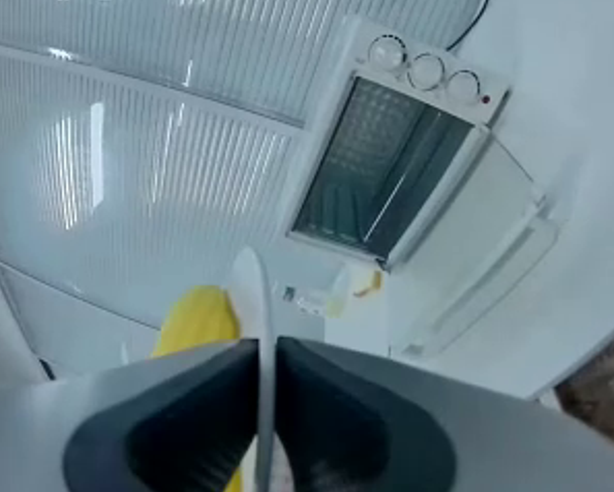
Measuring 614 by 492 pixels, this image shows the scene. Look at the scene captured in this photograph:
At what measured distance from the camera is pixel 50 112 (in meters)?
0.695

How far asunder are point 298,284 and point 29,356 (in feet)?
7.655

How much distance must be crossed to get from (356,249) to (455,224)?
209 mm

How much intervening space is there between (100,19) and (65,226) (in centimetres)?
79.3

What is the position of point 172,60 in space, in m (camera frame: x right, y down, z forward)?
(-0.324, -0.445, 0.626)

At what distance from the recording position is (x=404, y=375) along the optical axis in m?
0.084

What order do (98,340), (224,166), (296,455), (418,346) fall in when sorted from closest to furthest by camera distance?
(296,455) < (418,346) < (224,166) < (98,340)

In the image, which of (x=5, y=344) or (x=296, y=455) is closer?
(x=296, y=455)

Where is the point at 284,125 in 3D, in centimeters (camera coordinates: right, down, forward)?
(-5.2, -29.6, 72.5)

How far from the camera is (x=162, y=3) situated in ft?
1.740

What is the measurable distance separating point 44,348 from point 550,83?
2.770 meters

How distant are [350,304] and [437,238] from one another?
378 millimetres

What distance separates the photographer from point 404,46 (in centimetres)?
36.8

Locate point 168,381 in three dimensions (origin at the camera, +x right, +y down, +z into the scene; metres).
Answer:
(-0.034, 0.036, 0.074)

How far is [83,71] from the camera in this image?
0.617 meters

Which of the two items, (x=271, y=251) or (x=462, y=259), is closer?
(x=462, y=259)

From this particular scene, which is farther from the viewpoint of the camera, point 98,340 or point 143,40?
point 98,340

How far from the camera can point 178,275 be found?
1118 millimetres

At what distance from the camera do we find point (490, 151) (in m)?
0.452

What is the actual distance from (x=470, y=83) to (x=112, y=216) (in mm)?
1071

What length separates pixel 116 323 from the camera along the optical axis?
1.388m

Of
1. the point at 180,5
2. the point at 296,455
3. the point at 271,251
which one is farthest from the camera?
the point at 271,251

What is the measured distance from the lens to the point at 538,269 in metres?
0.334
